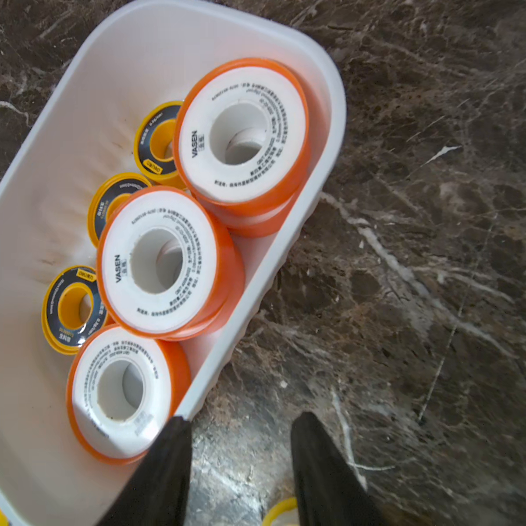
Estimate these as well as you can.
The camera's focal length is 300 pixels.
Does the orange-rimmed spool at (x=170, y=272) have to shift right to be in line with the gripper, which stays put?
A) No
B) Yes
B)
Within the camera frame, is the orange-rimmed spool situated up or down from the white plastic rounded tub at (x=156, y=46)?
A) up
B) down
B)
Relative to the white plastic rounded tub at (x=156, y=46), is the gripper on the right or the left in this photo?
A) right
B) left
A)
